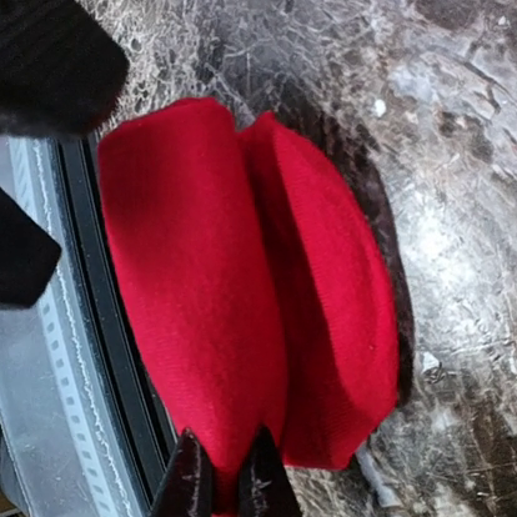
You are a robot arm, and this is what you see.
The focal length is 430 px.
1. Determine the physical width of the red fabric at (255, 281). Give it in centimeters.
4.9
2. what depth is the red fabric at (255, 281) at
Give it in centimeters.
7.7
